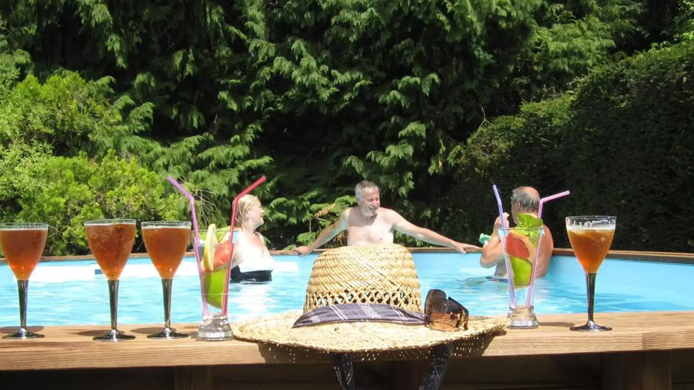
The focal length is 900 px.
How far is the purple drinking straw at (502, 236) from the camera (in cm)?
169.9
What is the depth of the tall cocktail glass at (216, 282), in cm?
158.2
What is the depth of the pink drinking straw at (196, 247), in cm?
160.3
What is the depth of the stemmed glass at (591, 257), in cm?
162.3
